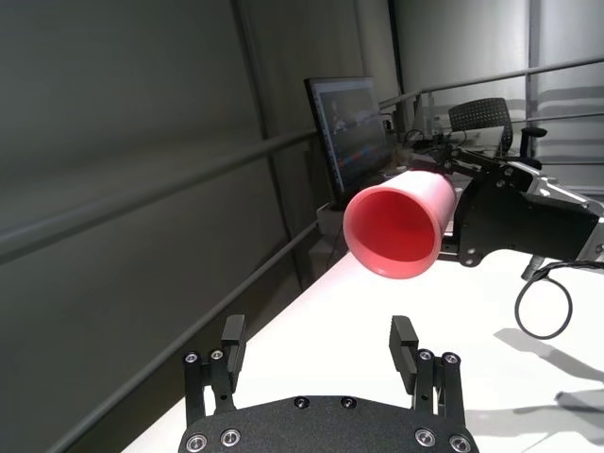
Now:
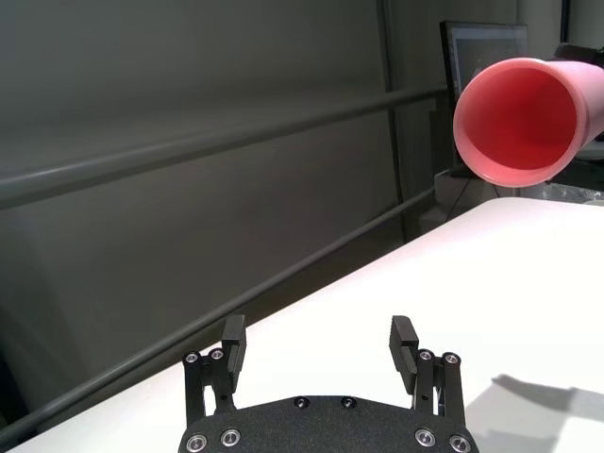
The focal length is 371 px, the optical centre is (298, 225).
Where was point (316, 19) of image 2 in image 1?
[187, 73]
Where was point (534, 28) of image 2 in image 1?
[377, 73]
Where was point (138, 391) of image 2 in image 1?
out of view
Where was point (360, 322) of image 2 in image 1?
[278, 384]
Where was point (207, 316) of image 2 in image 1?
[106, 404]
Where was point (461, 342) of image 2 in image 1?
[371, 385]
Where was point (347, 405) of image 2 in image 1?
on the gripper
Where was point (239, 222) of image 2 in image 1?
[128, 287]
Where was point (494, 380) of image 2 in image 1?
hidden
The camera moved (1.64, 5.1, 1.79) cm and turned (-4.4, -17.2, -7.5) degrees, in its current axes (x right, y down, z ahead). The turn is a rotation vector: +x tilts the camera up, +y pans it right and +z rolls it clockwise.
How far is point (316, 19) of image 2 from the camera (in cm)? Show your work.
In image 1: (187, 73)
Lens distortion: small
Corrected for the turn = (187, 73) rotated by (4.4, 17.2, 7.5) degrees = (322, 39)
Disparity in y = 39 - 19 = 20 px
Pixels from centre = 39 - 225 = -186 px
Depth = (focal length * move down - pixels from centre * move ahead) / disparity = (371 * 5.1 - (-186) * 1.79) / 20 = (1892.1 - (-332.94)) / 20 = 2225.04 / 20 = 111.3 cm
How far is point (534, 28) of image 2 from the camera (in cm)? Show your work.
In image 1: (377, 73)
Lens distortion: small
Corrected for the turn = (377, 73) rotated by (4.4, 17.2, 7.5) degrees = (537, 37)
Disparity in y = 37 - 28 = 9 px, too small to triangulate
Depth by eye ≈ 223.7 cm
